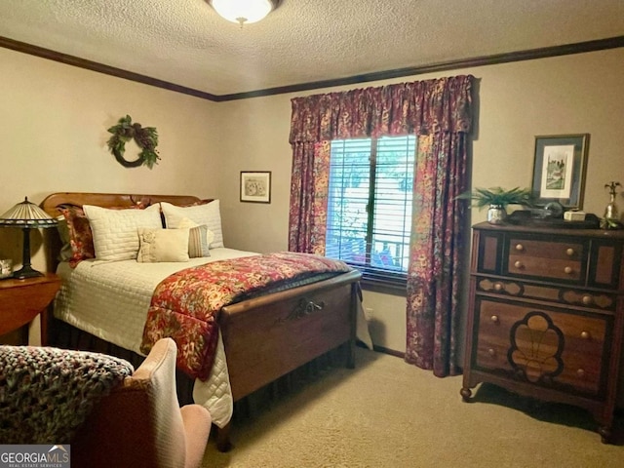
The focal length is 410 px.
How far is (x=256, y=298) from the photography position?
2.26m

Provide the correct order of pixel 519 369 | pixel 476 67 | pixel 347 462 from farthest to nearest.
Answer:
pixel 476 67
pixel 519 369
pixel 347 462

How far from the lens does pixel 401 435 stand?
7.60ft

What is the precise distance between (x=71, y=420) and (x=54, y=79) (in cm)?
318

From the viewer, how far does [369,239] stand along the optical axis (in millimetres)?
3607

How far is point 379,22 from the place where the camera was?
7.98 ft

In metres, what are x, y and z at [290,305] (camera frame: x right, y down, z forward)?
(-0.13, 0.44, 2.53)

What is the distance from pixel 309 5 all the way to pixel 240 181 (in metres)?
2.37

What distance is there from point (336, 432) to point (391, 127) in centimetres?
225

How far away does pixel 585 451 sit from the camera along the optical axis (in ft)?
7.20

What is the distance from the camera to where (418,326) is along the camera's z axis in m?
3.21

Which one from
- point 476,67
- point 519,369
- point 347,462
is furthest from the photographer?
point 476,67

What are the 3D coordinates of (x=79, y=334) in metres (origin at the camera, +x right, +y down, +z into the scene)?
(-1.71, 0.74, 3.04)

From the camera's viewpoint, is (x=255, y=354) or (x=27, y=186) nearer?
(x=255, y=354)

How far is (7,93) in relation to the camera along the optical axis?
2.95 metres

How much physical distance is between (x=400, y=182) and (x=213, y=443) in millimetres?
2313

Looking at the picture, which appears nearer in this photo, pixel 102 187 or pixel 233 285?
pixel 233 285

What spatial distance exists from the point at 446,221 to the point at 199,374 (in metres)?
2.02

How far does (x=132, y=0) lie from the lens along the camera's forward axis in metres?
2.26

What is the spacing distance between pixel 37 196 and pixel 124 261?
2.95 feet

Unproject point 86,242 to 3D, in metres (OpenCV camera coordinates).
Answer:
(-1.68, 0.06, 3.07)

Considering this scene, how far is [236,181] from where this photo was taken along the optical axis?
4438 millimetres

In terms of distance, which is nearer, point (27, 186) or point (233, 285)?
point (233, 285)
